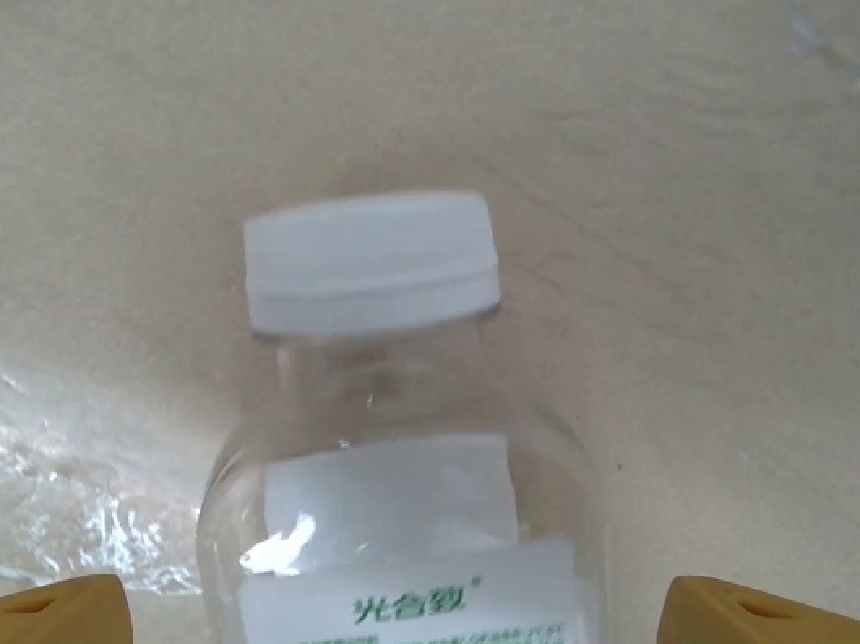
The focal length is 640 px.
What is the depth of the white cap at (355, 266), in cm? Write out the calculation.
Real span ≈ 5.0 cm
Edge pixels: (247, 277), (496, 252)
Span in the image = √((496 - 247)² + (277 - 252)²) = 250 px
Distance from the camera = focal length × real span / span in the image = 640 × 5.0 / 250 = 12.8 cm
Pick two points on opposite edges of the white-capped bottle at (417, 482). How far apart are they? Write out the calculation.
Real span ≈ 8.4 cm
Edge pixels: (210, 487), (592, 478)
Span in the image = √((592 - 210)² + (487 - 478)²) = 382 px
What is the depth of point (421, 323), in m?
0.131
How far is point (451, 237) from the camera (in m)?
0.126
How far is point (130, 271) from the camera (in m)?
0.127
